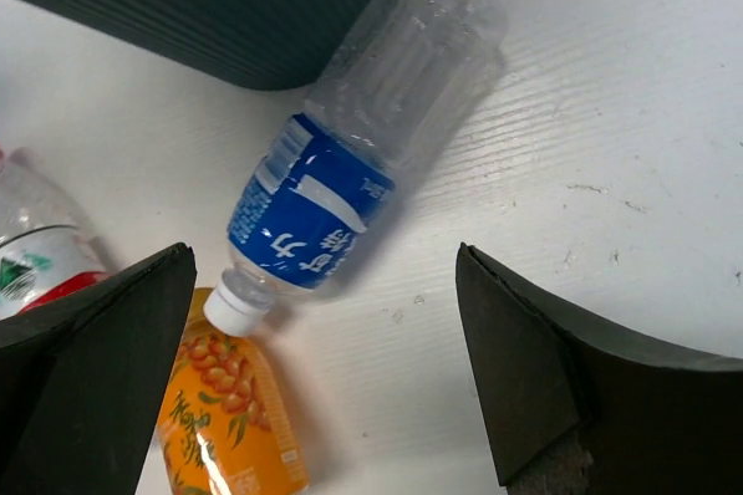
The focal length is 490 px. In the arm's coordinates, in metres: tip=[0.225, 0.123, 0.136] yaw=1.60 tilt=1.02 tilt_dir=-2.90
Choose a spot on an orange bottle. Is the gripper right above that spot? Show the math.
Orange bottle: at (224, 432)
Spot straight below the gripper: (406, 255)
Offset right in the image ≈ -0.071 m
Offset up in the image ≈ -0.080 m
Image right, in the arm's axes = (cos(yaw), sin(yaw)) = (cos(1.60), sin(1.60)) = (-0.029, 1.000)
Image up, in the arm's axes = (-sin(yaw), cos(yaw)) = (-1.000, -0.029)
Move = offset right * image right + offset up * image up = -0.071 * (-0.029, 1.000) + (-0.080) * (-1.000, -0.029) = (0.082, -0.069) m
New position = tip + move = (0.225, 0.123) + (0.082, -0.069) = (0.307, 0.054) m
Length of the move = sqrt(0.082^2 + (-0.069)^2) = 0.107 m
Lined up (within 0.02 m)? 0.107 >= 0.02, so no
